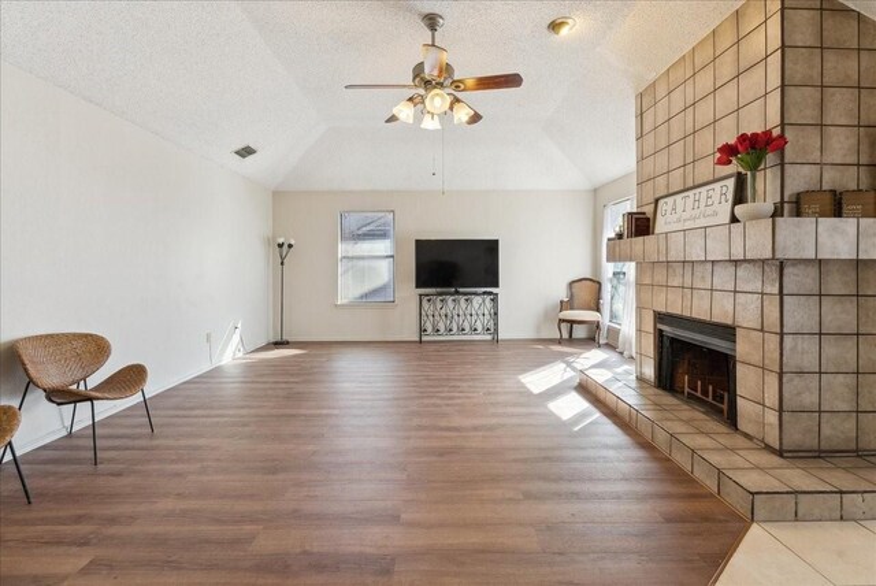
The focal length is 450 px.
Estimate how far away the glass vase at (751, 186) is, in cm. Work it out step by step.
Endpoints: (751, 170), (751, 202)
Actual size ≈ 17.2 cm
Apparent size = 202 - 170 = 32 px
Distance = focal length · actual size / apparent size = 450 · 17.2 / 32 = 241.9 cm
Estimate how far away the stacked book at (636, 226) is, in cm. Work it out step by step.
Endpoints: (622, 225), (650, 225)
Actual size ≈ 23.0 cm
Apparent size = 650 - 622 = 28 px
Distance = focal length · actual size / apparent size = 450 · 23.0 / 28 = 369.6 cm
